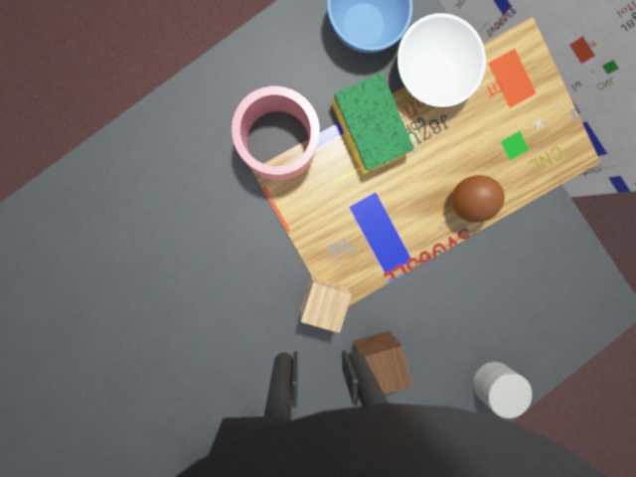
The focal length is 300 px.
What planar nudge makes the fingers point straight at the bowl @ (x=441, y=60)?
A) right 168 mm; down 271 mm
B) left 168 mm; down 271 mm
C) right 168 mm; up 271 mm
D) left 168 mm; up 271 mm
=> C
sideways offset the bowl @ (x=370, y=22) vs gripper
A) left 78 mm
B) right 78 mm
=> B
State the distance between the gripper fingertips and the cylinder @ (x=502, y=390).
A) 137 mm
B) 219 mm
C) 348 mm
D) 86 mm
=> C
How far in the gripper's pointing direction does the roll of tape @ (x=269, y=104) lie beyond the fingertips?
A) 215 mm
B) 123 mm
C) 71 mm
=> A
